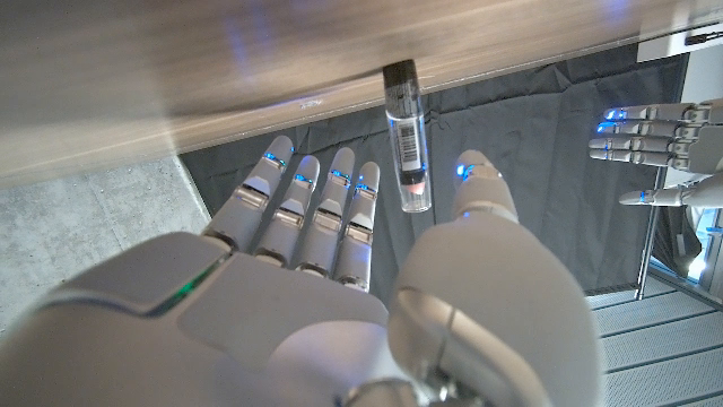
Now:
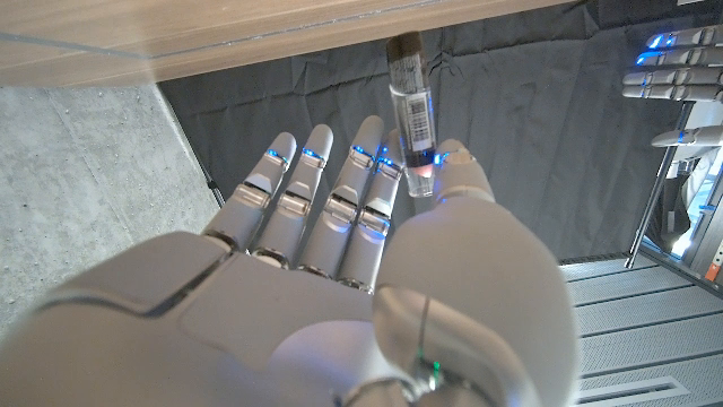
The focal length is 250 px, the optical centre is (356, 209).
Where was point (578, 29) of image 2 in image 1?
[552, 84]
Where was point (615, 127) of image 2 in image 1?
[601, 165]
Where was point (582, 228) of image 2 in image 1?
[585, 261]
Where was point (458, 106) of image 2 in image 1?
[449, 155]
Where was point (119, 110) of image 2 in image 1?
[144, 181]
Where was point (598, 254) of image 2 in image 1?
[605, 287]
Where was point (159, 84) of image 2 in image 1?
[180, 155]
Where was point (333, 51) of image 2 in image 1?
[333, 117]
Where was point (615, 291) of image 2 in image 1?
[629, 323]
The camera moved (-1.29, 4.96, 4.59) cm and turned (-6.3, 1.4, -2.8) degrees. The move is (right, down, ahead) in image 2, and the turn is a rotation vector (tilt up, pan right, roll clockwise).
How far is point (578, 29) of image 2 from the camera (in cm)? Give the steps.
Match in image 1: (552, 84)
Lens distortion: small, but non-square pixels can throw off triangulation
Depth by eye ≈ 65.5 cm
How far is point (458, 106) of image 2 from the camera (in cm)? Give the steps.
Match in image 1: (449, 155)
Lens distortion: small, but non-square pixels can throw off triangulation
Depth by eye ≈ 75.3 cm
